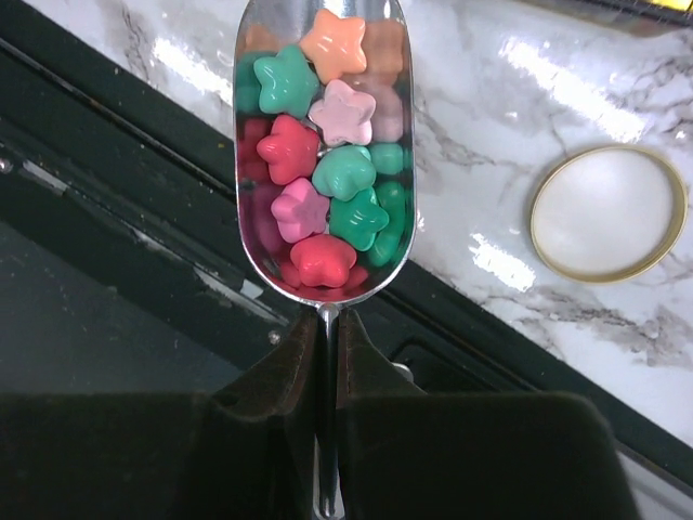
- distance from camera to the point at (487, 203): 27.0 centimeters
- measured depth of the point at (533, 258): 27.8 centimeters
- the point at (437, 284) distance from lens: 29.9 centimeters
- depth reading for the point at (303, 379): 8.4 centimeters
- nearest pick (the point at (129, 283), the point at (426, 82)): the point at (426, 82)
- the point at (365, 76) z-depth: 13.7 centimeters
